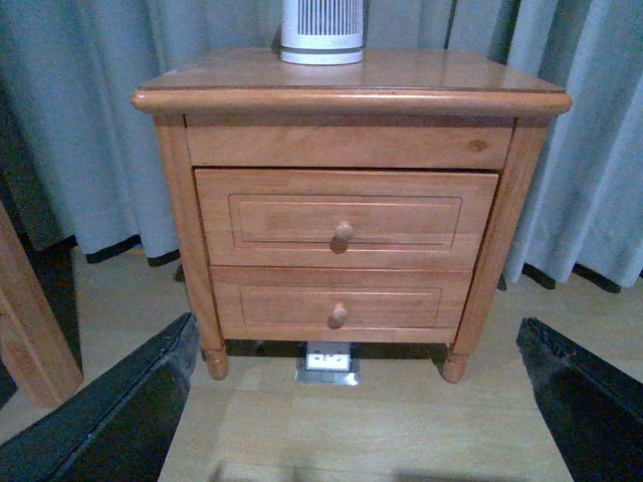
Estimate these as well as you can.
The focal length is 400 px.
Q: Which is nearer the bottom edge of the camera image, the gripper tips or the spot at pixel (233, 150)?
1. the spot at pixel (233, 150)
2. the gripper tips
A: 2. the gripper tips
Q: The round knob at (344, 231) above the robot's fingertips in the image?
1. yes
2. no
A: 1. yes
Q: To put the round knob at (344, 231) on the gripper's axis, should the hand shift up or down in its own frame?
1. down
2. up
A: 1. down
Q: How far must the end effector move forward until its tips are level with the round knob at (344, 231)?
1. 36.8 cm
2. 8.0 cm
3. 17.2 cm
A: 1. 36.8 cm
